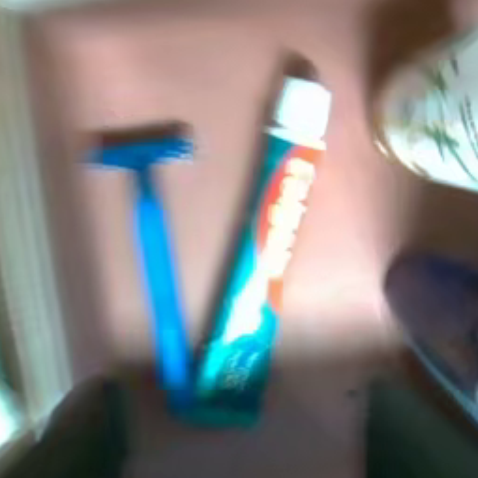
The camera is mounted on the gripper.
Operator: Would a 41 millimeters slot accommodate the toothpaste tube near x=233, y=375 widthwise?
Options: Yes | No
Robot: Yes
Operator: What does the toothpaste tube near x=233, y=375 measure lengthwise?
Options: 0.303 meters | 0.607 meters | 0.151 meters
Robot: 0.151 meters
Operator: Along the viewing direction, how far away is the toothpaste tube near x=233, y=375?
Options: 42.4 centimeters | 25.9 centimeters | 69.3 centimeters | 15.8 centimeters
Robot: 25.9 centimeters
